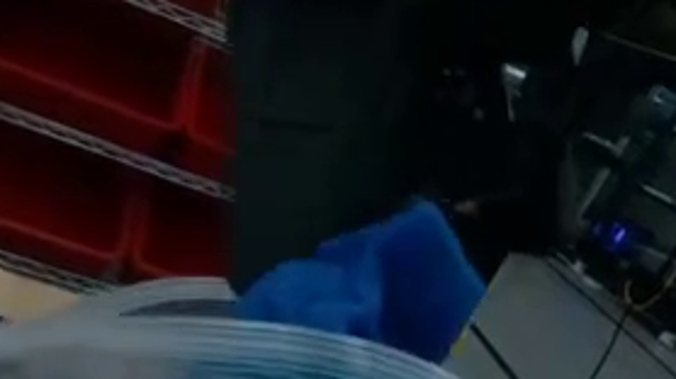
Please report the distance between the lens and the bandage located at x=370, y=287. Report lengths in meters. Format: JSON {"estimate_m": 0.13}
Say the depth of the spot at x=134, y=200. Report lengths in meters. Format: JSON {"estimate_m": 1.89}
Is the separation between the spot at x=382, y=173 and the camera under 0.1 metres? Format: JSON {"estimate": false}
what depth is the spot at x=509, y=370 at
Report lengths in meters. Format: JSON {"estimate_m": 3.23}
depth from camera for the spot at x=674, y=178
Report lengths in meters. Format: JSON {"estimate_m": 4.45}
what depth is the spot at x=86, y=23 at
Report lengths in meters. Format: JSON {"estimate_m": 1.88}
